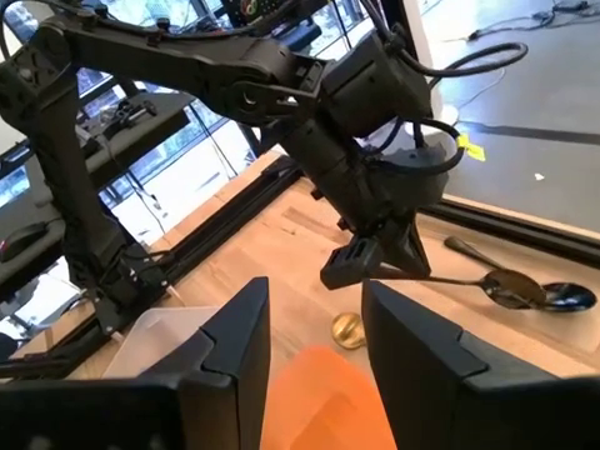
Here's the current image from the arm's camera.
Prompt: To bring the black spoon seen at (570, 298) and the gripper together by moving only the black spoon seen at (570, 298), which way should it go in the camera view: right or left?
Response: left

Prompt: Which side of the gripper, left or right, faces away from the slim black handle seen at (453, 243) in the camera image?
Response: left

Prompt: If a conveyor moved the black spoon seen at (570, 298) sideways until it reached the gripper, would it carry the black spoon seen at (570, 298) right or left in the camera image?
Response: left

